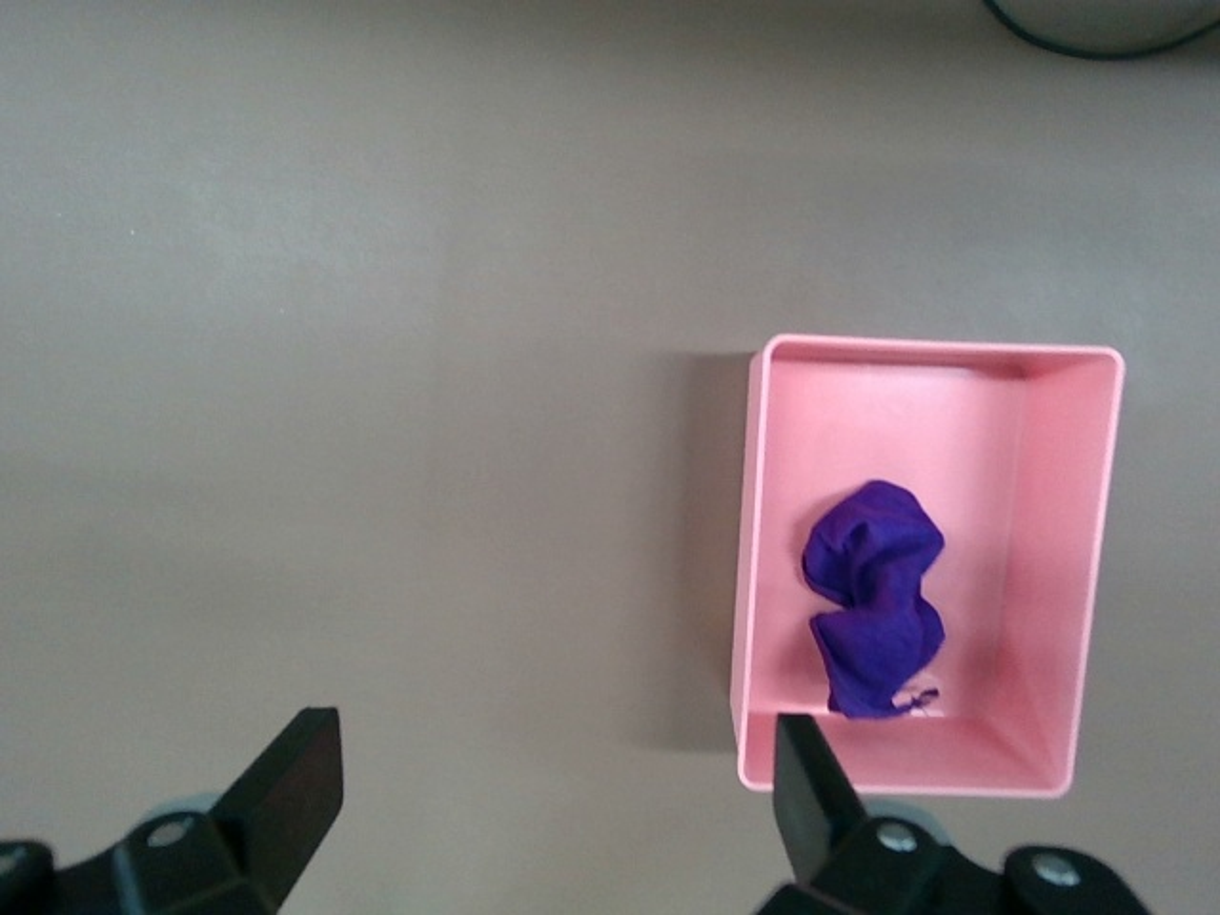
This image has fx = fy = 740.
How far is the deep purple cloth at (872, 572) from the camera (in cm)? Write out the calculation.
Physical size ~ 18.0 cm
Opposite edges: (871, 481), (876, 717)
Size in the image = sqrt((876 - 871)**2 + (717 - 481)**2) = 236 px
Depth = focal length * physical size / size in the image = 740 * 18.0 / 236 = 56.4 cm
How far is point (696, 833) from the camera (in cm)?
63.6
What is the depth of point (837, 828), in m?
0.113
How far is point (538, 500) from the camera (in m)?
0.597
